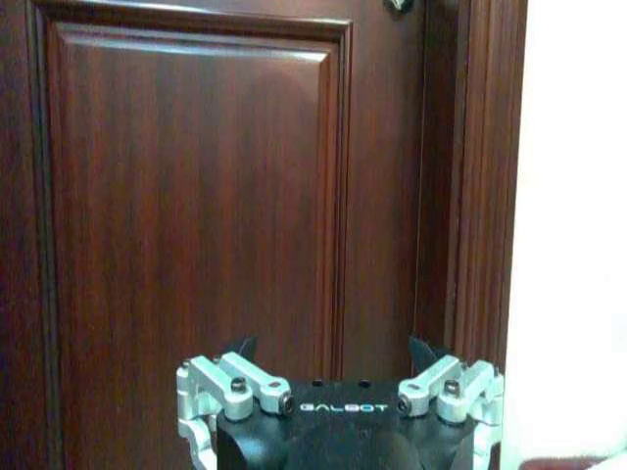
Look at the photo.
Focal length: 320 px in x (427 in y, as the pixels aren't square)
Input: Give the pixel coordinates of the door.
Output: (196, 196)
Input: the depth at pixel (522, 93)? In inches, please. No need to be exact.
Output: ~16 in
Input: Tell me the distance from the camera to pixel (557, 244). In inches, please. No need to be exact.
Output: ~16 in
